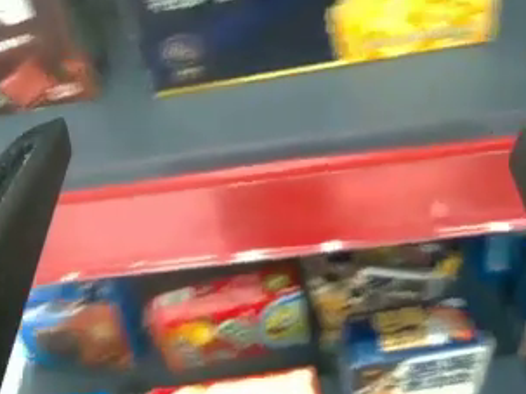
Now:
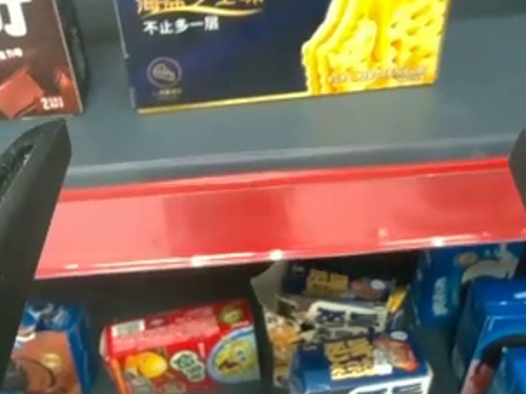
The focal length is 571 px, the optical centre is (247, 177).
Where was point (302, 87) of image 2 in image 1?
[336, 56]
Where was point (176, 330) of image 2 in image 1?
[222, 298]
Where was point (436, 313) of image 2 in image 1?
[492, 269]
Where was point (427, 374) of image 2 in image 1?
[485, 342]
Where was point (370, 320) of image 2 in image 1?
[423, 284]
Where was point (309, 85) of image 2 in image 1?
[342, 54]
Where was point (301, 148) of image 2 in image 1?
[337, 128]
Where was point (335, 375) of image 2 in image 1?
[387, 346]
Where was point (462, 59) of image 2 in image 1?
[521, 8]
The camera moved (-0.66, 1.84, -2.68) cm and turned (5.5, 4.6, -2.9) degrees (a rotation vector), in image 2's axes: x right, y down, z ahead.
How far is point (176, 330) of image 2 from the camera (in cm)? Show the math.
In image 1: (222, 298)
Lens distortion: small
Corrected for the turn = (222, 298) rotated by (-5.5, -4.6, 2.9) degrees = (167, 355)
Shift in y = 355 - 330 = 25 px
Pixels from centre = 355 - 177 = 178 px
Depth = (focal length × move down - pixels from centre × move ahead) / shift = (571 × 1.84 - 178 × (-2.68)) / 25 = (1050.64 - (-477.04)) / 25 = 1527.68 / 25 = 61.1 cm
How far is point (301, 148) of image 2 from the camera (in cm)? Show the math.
In image 1: (337, 128)
Lens distortion: small
Corrected for the turn = (337, 128) rotated by (-5.5, -4.6, 2.9) degrees = (291, 187)
Shift in y = 187 - 148 = 39 px
Pixels from centre = 187 - 177 = 10 px
Depth = (focal length × move down - pixels from centre × move ahead) / shift = (571 × 1.84 - 10 × (-2.68)) / 39 = (1050.64 - (-26.8)) / 39 = 1077.44 / 39 = 27.6 cm
